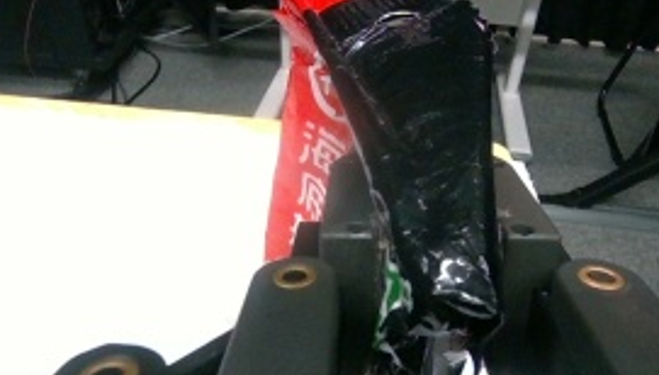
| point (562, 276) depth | 0.071 m |
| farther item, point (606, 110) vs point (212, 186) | point (606, 110) |
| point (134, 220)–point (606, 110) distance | 1.776 m |
